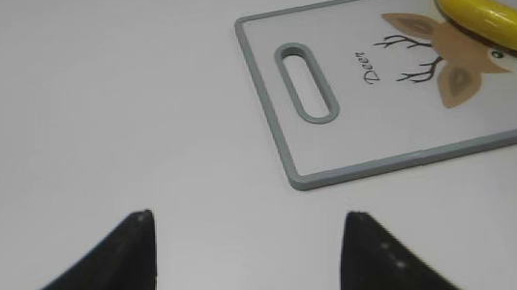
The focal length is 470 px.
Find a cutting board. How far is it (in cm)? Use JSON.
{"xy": [333, 146], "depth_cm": 41.1}
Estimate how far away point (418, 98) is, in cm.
44.1
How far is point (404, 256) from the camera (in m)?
0.093
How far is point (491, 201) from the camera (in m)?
0.379
